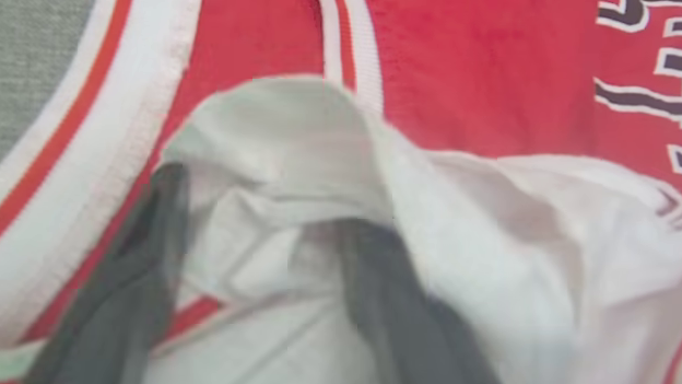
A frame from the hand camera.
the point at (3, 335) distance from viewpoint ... 9 cm
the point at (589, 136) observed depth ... 15 cm
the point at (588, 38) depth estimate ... 16 cm
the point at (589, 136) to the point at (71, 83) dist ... 13 cm
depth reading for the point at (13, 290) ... 9 cm
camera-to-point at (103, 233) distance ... 10 cm
